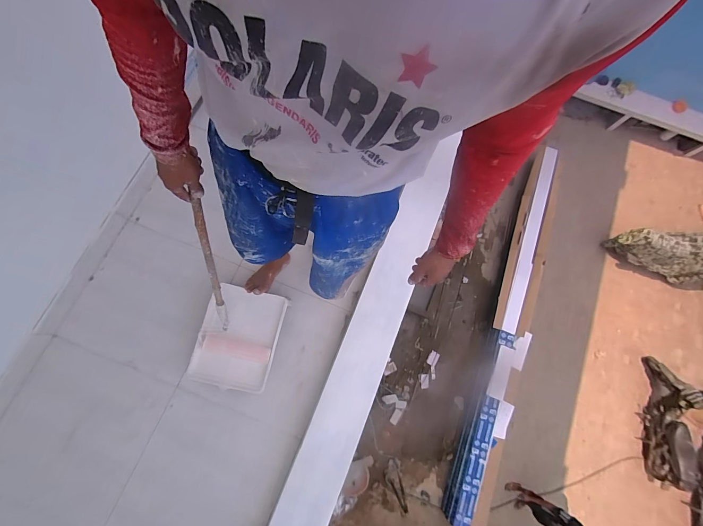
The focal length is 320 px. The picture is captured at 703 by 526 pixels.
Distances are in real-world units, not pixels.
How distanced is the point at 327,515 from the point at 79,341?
107.9 cm

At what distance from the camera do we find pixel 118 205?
1.222 meters

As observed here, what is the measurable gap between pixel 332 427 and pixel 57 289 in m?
1.062

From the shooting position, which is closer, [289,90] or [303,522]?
[289,90]

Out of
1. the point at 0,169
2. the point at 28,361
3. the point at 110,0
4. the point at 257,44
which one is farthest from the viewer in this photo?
the point at 28,361

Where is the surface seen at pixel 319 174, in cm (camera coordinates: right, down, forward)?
(-3.5, -9.7, 35.2)

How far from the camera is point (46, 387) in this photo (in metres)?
1.134

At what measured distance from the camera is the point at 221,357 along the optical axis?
1129mm

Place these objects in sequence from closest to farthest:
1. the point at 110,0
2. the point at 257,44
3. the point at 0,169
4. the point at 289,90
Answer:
the point at 257,44, the point at 289,90, the point at 110,0, the point at 0,169

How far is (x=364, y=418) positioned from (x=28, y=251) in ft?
3.937

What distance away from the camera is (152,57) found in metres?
0.398

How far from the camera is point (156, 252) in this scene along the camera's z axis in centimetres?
133.5

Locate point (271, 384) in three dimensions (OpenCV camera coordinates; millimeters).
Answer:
(-287, 435, 1141)

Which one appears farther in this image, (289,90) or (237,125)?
(237,125)

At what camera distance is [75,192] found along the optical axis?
3.542ft

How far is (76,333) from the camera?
1.184 m

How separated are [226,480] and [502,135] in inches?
50.80

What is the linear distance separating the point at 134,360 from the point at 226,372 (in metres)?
0.408

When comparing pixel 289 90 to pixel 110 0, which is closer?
pixel 289 90

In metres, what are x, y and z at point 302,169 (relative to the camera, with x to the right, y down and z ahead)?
(-0.054, -0.102, 0.349)

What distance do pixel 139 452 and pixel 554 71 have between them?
1471 mm

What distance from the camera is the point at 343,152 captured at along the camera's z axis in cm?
29.2

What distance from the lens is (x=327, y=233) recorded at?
1.713 feet
